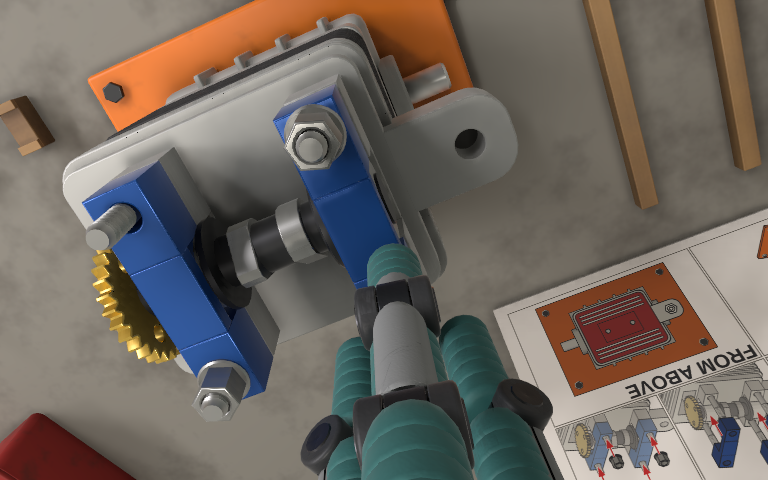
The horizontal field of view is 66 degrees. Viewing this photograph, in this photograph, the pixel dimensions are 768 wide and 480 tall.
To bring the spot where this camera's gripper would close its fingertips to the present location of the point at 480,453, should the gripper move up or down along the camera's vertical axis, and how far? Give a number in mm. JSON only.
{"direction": "down", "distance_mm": 19}

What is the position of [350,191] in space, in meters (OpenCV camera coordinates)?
(-0.010, -0.014, 0.170)

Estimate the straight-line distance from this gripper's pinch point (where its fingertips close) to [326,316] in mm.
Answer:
65

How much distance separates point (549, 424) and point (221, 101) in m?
0.292

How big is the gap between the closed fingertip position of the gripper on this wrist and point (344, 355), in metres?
0.021

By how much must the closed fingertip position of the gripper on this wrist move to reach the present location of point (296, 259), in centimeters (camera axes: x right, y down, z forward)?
(-3.6, -2.4, 1.7)

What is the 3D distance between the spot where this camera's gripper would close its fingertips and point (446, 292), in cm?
26.6

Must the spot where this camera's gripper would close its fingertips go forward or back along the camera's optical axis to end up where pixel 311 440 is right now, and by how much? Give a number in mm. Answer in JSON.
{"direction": "back", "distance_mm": 21}

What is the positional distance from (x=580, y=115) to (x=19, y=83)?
0.358 metres

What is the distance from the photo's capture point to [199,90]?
0.302 meters

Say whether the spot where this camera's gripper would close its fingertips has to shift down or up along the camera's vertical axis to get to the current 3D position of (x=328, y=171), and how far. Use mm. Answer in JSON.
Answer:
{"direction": "up", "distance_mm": 49}

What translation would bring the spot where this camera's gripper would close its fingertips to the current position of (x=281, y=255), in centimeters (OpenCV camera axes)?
(-4.1, -2.5, 1.8)

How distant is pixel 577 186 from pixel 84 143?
33.1 cm

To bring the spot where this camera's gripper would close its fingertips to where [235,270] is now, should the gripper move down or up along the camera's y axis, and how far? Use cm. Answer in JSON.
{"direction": "up", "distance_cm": 2.0}

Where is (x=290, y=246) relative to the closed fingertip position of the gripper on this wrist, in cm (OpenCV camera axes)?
(-3.7, -2.8, 1.4)

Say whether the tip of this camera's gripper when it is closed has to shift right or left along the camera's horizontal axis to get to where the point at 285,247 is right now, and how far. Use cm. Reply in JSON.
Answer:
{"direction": "left", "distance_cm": 3.9}

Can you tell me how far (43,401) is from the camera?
46.2 centimetres

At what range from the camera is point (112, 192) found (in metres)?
0.168

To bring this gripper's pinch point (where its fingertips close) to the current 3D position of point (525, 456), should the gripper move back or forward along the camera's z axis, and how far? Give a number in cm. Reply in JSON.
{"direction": "back", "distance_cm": 4.4}

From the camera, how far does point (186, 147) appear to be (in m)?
0.203
